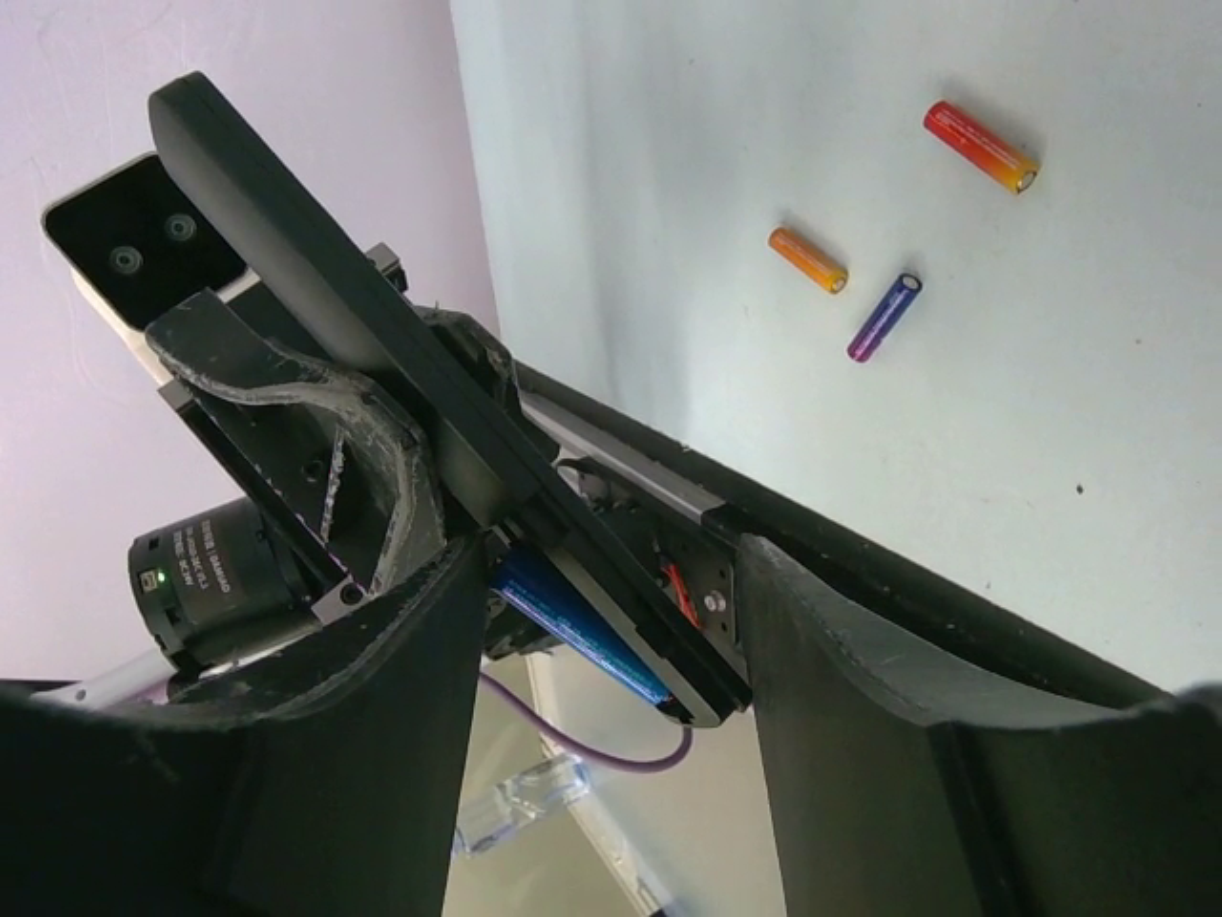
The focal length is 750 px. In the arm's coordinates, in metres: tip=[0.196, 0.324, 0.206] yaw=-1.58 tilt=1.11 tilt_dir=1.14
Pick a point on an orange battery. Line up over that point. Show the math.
Orange battery: pixel (961, 132)
Where the gripper would land: (613, 547)
Error right in the image ≈ -0.075 m, ignoring height (the point only appears right of the landing spot because of the viewpoint)
Error up in the image ≈ 0.062 m
Image right, in the arm's axes = (cos(yaw), sin(yaw)) = (cos(-1.58), sin(-1.58)) = (-0.009, -1.000)
Image up, in the arm's axes = (-sin(yaw), cos(yaw)) = (1.000, -0.009)
Move = error right · image right + error up · image up = -0.075 · (-0.009, -1.000) + 0.062 · (1.000, -0.009) = (0.063, 0.074) m
Target = tip + move = (0.196, 0.324) + (0.063, 0.074) = (0.259, 0.398) m
Length of the move = √(0.063² + 0.074²) = 0.097 m
Lined up before moving (within 0.02 m)? 0.097 ≥ 0.02, so no
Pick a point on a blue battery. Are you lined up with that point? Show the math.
Blue battery: pixel (884, 316)
Where the gripper would land: (613, 547)
Error right in the image ≈ -0.096 m, ignoring height (the point only appears right of the landing spot because of the viewpoint)
Error up in the image ≈ -0.008 m, ignoring height (the point only appears above the landing spot because of the viewpoint)
Image right, in the arm's axes = (cos(yaw), sin(yaw)) = (cos(-1.58), sin(-1.58)) = (-0.009, -1.000)
Image up, in the arm's axes = (-sin(yaw), cos(yaw)) = (1.000, -0.009)
Move = error right · image right + error up · image up = -0.096 · (-0.009, -1.000) + (-0.008) · (1.000, -0.009) = (-0.007, 0.096) m
Target = tip + move = (0.196, 0.324) + (-0.007, 0.096) = (0.189, 0.420) m
Length of the move = √((-0.007)² + 0.096²) = 0.096 m
Lined up (within 0.02 m)? 0.096 ≥ 0.02, so no
